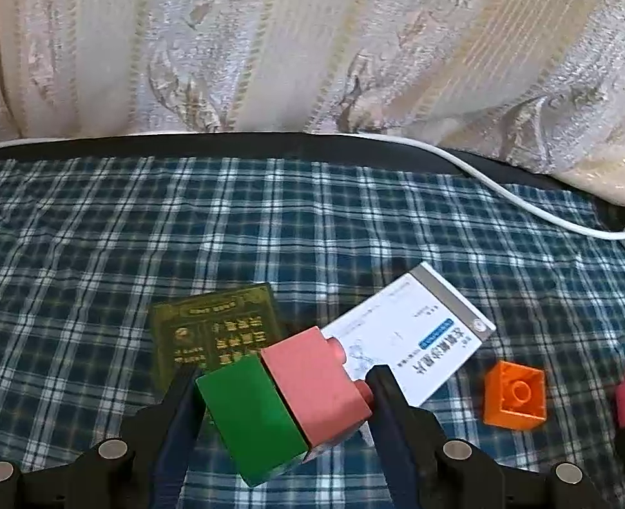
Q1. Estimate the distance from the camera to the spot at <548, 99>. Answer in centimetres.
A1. 26.7 cm

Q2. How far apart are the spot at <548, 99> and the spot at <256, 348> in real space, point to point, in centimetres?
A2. 29.3 cm

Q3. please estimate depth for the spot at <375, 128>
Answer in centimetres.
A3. 35.7 cm

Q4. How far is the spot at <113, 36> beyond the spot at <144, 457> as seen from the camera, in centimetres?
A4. 19.1 cm

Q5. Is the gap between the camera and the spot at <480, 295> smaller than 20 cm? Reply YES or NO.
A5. NO

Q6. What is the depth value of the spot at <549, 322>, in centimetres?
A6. 24.7 cm

